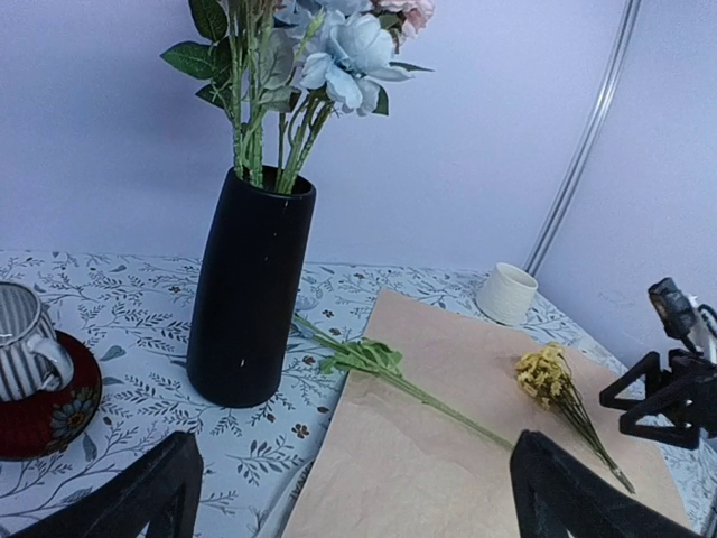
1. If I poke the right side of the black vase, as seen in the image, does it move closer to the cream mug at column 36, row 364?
Yes
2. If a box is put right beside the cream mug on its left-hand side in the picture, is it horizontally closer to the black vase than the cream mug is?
No
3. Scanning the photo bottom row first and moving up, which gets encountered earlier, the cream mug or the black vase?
The cream mug
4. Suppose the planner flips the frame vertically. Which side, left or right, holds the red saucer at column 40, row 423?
Left
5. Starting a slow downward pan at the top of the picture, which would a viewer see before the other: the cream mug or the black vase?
The black vase
